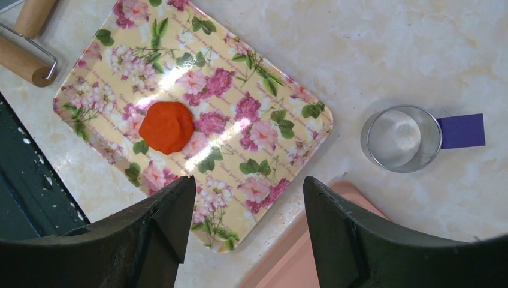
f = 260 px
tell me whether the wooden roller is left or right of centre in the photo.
Left.

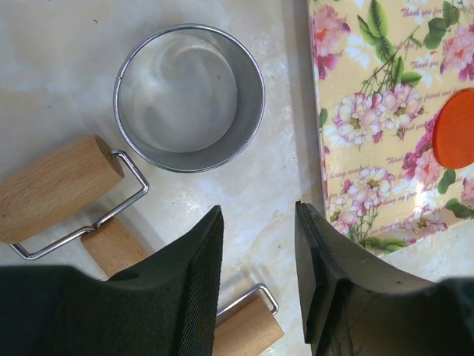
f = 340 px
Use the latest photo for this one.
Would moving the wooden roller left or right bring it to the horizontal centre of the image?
Right.

